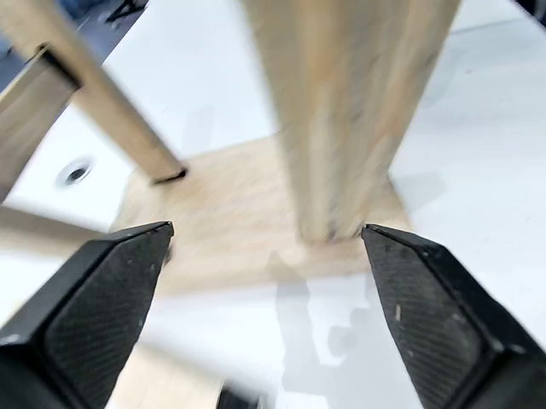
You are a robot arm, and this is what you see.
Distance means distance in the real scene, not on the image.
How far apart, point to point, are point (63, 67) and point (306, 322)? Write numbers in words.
twenty-two centimetres
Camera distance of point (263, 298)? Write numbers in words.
eighteen centimetres
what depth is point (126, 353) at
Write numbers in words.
seven centimetres
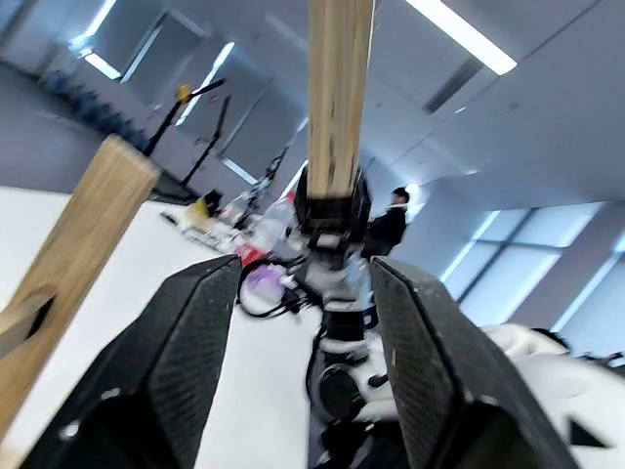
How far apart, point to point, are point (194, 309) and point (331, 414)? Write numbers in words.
thirty-six centimetres
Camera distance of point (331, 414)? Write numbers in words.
thirty-seven centimetres
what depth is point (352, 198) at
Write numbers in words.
twenty-eight centimetres
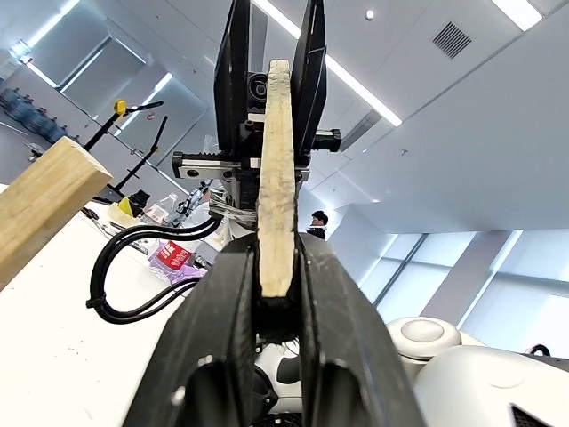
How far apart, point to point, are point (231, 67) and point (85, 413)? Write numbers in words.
thirty-nine centimetres
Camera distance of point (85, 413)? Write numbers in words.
thirty centimetres
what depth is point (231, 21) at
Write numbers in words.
twelve centimetres
